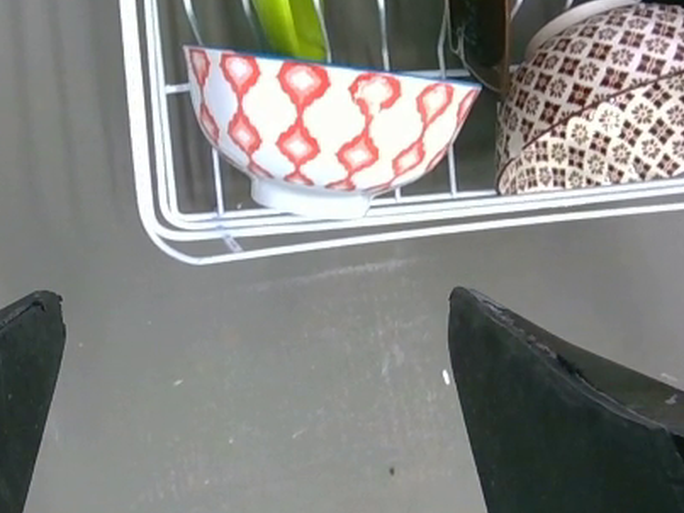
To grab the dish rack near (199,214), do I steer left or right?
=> left
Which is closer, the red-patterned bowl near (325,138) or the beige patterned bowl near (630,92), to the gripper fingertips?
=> red-patterned bowl
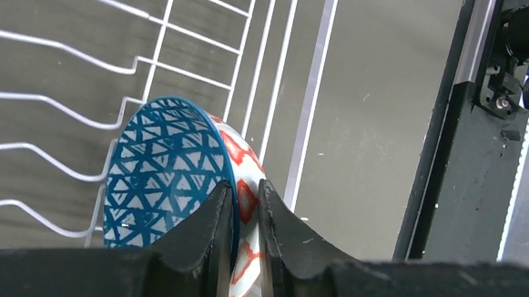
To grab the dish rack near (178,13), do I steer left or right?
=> left
